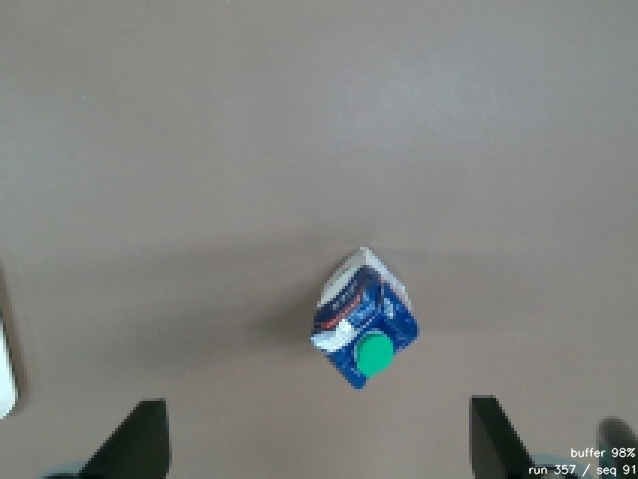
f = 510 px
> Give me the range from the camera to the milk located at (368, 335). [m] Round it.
0.42 meters
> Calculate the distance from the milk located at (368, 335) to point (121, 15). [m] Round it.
0.46 meters
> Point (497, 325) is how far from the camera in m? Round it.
0.62 meters
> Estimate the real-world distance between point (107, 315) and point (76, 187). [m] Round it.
0.16 meters
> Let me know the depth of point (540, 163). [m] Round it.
0.59 meters
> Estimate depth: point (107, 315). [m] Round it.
0.65 meters
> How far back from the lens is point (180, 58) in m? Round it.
0.59 meters
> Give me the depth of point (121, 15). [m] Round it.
0.59 meters
